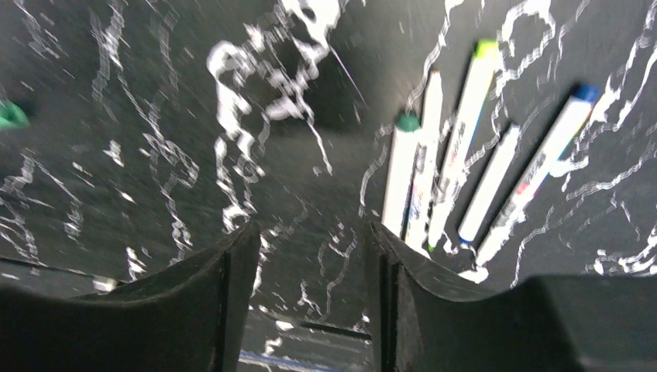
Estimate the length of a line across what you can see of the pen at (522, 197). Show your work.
Real size: about 13.2 cm
Edges: (480, 265), (592, 85)
Apparent size = sqrt((592 - 480)^2 + (265 - 85)^2) = 212 px
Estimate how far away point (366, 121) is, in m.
0.19
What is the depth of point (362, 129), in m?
0.19
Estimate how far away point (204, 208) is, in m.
0.23
